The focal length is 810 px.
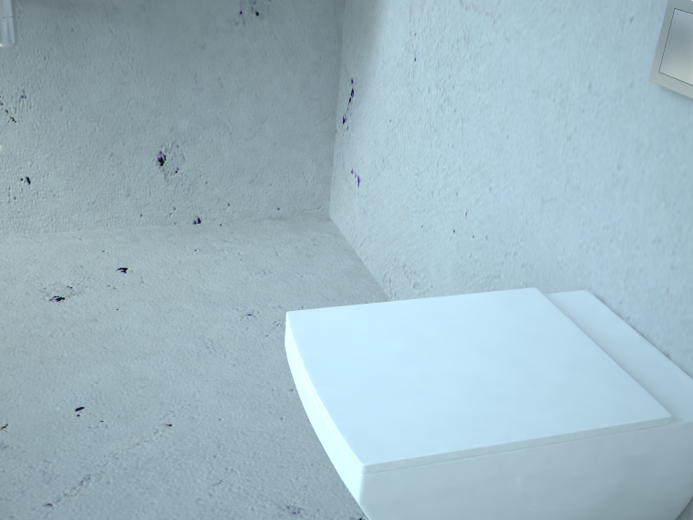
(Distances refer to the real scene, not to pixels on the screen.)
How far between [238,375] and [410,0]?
2.69 ft

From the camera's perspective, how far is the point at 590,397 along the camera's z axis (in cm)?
88

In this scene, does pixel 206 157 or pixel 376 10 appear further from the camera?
pixel 206 157

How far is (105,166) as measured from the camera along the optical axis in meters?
1.99

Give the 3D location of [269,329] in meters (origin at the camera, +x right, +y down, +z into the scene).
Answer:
(-0.16, 0.15, 1.70)

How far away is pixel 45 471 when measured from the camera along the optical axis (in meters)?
1.27

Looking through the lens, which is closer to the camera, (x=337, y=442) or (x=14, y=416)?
(x=337, y=442)

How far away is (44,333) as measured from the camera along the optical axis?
162 centimetres

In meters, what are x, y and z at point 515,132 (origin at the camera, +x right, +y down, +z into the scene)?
(0.27, -0.20, 1.28)

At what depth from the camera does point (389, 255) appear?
184cm

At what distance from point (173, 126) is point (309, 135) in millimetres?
358

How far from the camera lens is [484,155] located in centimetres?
138

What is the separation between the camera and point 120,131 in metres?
1.96

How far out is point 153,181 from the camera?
6.71ft

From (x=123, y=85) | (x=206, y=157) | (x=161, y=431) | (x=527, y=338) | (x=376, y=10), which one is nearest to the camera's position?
(x=527, y=338)

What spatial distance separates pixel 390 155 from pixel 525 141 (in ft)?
1.85

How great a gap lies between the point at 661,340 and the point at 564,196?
0.27 metres

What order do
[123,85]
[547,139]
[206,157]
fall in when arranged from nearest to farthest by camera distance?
[547,139]
[123,85]
[206,157]

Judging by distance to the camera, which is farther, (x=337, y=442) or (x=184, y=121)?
(x=184, y=121)

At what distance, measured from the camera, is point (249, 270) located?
1926 mm

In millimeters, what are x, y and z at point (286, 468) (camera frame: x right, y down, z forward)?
(-98, 341, 1323)

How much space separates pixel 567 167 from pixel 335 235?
105 cm

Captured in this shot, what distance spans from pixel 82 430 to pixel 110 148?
840mm
